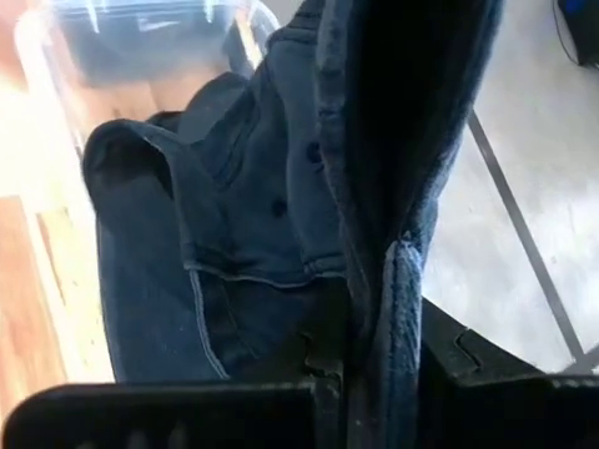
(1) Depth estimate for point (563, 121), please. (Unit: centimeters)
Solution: Looks like 198.0 centimeters.
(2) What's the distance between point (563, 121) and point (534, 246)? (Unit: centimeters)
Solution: Roughly 77.1 centimeters in a straight line.
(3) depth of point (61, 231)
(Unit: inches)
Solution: Somewhere near 15.4 inches.
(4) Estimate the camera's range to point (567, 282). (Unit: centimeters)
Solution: I'd estimate 169.8 centimeters.
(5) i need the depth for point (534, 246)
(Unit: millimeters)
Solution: Estimated at 1692 millimeters.
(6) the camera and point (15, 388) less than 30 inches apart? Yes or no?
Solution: yes
